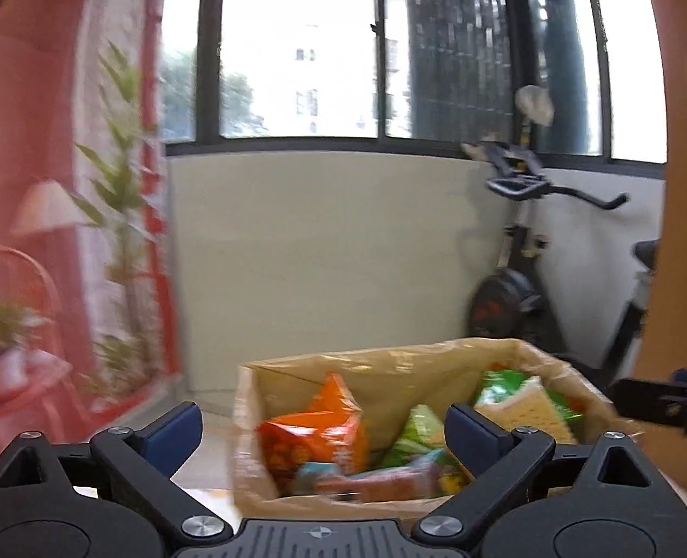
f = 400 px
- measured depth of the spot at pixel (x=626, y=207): 42.9 inches
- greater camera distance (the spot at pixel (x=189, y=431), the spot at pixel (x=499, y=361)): the spot at pixel (x=499, y=361)
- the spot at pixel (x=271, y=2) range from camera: 56.9 inches
